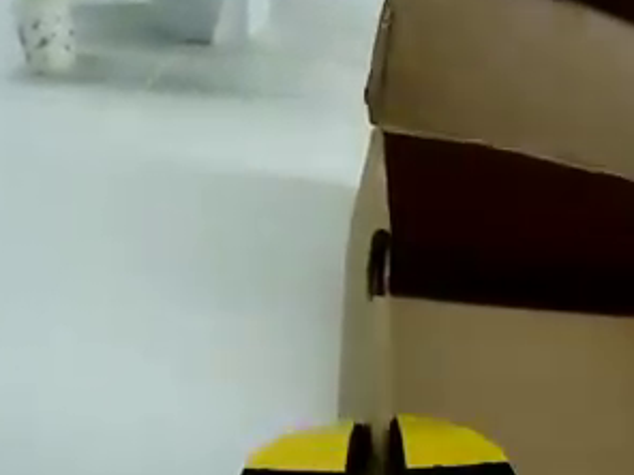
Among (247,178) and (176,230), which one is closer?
(176,230)

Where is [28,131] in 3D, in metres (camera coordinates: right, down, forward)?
(-0.245, -0.085, 0.319)

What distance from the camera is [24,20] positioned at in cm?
33.1

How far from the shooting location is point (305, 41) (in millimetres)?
465

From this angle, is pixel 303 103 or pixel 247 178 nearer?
pixel 247 178

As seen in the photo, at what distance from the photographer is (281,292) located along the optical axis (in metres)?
0.244

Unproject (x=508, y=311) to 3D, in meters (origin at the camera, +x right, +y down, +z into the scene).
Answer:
(0.107, 0.043, 0.238)

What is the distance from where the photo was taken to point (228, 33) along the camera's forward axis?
0.438 metres

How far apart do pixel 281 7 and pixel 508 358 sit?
506 mm

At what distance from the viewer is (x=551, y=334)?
229mm

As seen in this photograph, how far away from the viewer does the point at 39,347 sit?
7.91 inches

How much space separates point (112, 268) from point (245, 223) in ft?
0.279

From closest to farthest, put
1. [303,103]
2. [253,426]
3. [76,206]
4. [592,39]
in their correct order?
[253,426] → [592,39] → [76,206] → [303,103]

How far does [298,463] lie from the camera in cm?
8.6

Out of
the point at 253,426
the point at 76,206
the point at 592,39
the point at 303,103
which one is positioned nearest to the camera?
the point at 253,426

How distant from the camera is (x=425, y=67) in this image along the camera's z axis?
0.705 feet

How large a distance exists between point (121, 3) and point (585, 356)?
65.3cm

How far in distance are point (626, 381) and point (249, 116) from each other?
0.329 metres

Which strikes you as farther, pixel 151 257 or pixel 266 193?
pixel 266 193

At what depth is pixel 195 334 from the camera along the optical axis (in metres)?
0.220

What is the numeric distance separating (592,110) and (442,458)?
0.222 m

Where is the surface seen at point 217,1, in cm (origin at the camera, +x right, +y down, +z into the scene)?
(-10.5, -23.4, 40.4)

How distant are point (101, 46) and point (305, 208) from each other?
332 mm
